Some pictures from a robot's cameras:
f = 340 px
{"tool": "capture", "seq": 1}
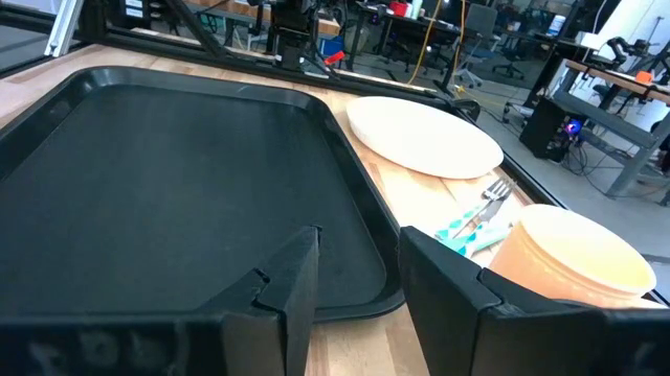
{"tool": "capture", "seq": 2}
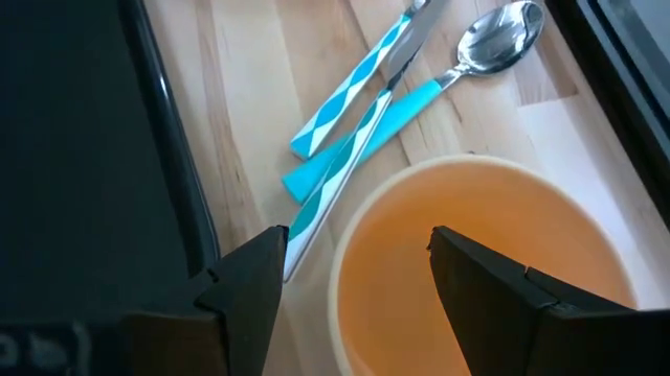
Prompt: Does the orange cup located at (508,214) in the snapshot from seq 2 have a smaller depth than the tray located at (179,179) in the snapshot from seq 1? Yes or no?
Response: yes

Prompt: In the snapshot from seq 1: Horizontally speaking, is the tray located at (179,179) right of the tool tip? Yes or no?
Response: no

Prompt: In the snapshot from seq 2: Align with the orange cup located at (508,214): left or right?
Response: right

